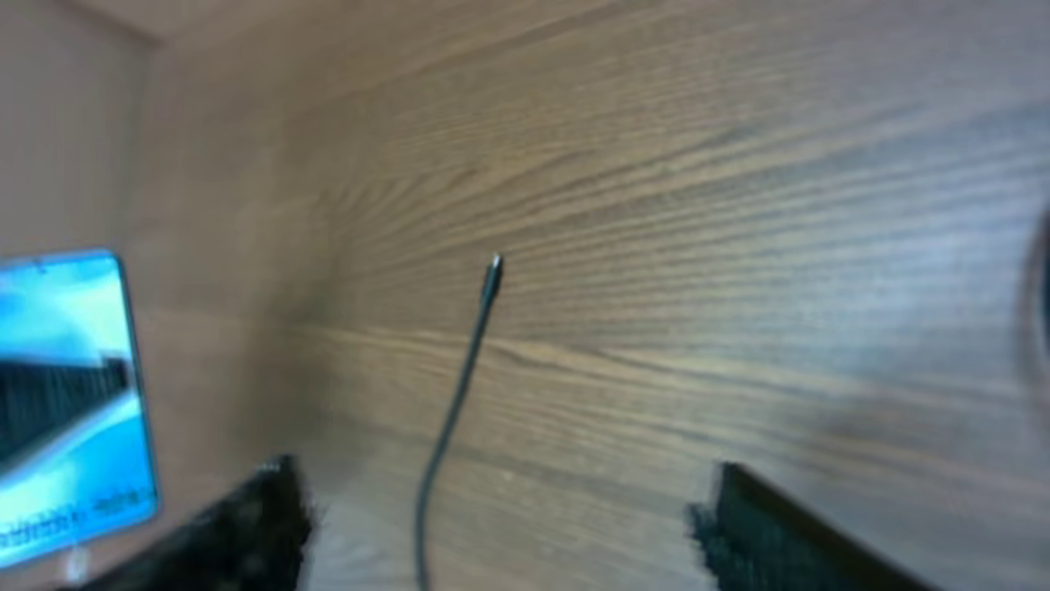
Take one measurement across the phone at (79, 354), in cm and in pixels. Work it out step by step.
True span: about 15.8 cm
Opposite edges: (79, 251), (79, 542)
Apparent span = 542 - 251 = 291 px
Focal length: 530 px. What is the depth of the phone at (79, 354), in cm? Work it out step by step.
Depth = focal length * true span / apparent span = 530 * 15.8 / 291 = 28.8 cm
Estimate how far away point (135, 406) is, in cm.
29.0
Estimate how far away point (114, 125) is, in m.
0.768
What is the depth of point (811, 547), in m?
0.065
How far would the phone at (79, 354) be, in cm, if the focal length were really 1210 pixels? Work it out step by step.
Depth = focal length * true span / apparent span = 1210 * 15.8 / 291 = 65.7 cm
